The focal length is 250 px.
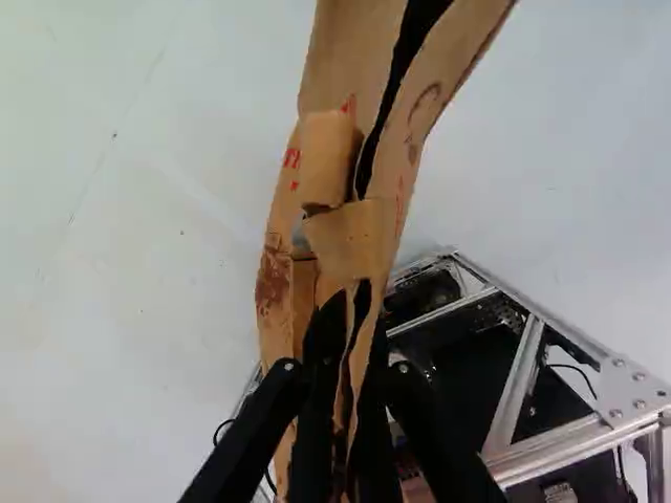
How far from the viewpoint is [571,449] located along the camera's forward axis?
207mm

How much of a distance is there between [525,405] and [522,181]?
1.975ft

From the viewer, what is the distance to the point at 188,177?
66.1 centimetres

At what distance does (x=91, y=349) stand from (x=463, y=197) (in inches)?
49.50

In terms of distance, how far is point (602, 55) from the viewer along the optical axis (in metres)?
0.563

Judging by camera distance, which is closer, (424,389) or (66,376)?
(424,389)

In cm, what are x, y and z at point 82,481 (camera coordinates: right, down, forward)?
(-114.7, 96.3, 102.6)

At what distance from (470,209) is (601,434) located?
56.7 centimetres

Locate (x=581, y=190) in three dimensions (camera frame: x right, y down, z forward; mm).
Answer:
(632, -191, 655)

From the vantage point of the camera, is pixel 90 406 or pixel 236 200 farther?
pixel 90 406

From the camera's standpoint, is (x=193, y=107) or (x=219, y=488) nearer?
(x=219, y=488)

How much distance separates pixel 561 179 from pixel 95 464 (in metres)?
1.950

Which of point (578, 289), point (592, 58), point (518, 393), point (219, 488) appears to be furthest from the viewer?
point (578, 289)

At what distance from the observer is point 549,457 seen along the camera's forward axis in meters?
0.211

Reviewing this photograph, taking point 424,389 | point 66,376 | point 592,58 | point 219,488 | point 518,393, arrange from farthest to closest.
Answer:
point 66,376 → point 592,58 → point 518,393 → point 424,389 → point 219,488

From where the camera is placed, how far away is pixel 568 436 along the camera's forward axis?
0.213 meters

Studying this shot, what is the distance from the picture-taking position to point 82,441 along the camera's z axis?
95.0 cm

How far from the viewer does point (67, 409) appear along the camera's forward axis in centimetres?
89.6

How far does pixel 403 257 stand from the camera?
0.720 metres

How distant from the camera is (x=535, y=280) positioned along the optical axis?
73.1 centimetres

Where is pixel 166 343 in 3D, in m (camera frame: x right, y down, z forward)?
(-0.576, 0.263, 0.804)

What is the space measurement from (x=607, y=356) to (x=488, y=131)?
573 millimetres

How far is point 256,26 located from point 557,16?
0.693 m
